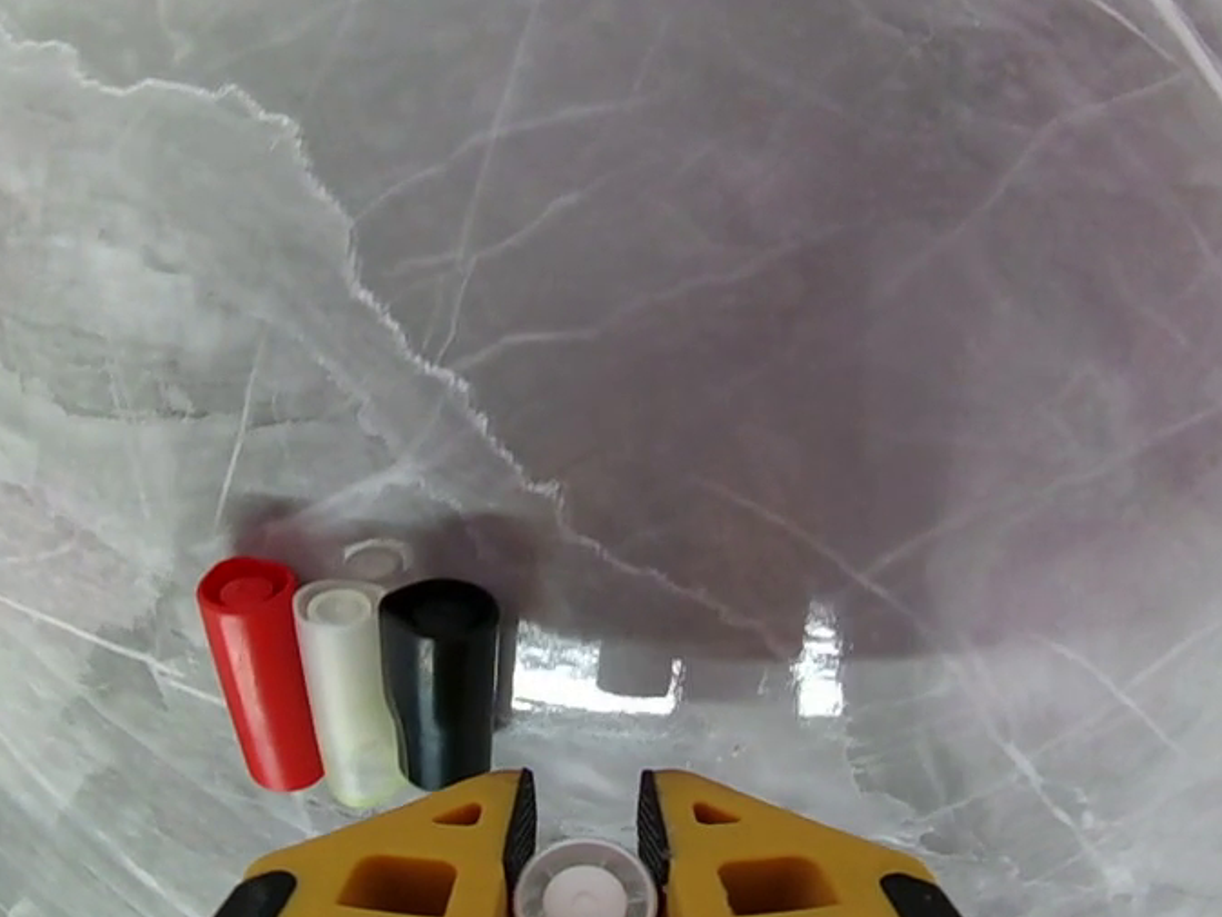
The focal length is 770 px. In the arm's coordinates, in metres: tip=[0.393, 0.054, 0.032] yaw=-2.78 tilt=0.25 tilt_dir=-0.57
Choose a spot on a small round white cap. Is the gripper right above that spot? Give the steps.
Small round white cap: pixel (585, 901)
Spot straight below the gripper: (598, 800)
Gap right in the image ≈ 0.002 m
Gap up in the image ≈ 0.006 m (as if seen from straight overhead; perspective puts the point's pixel below the landing spot)
Image right, in the arm's axes = (cos(yaw), sin(yaw)) = (cos(-2.78), sin(-2.78)) = (-0.935, -0.354)
Image up, in the arm's axes = (-sin(yaw), cos(yaw)) = (0.354, -0.935)
Move = gap right · image right + gap up · image up = 0.002 · (-0.935, -0.354) + 0.006 · (0.354, -0.935) = (0.000, -0.006) m
Goal = tip + move = (0.393, 0.054) + (0.000, -0.006) = (0.393, 0.048) m
Length of the move = √(0.000² + (-0.006)²) = 0.006 m
Lined up (within 0.02 m)? 0.006 < 0.02, so yes
